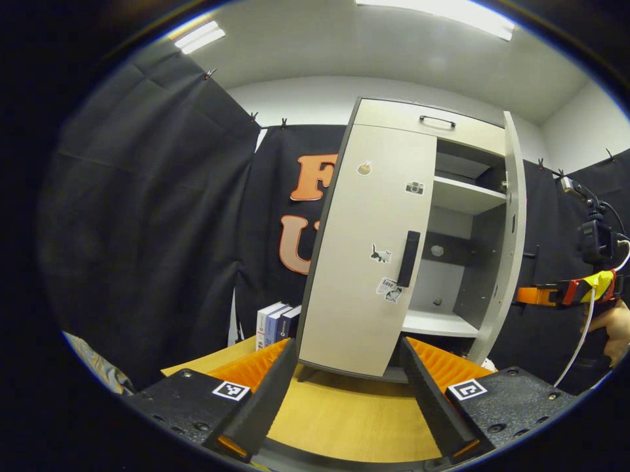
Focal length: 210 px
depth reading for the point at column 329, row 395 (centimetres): 49.1
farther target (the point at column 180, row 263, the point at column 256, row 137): point at column 256, row 137
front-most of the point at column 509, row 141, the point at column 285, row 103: point at column 509, row 141
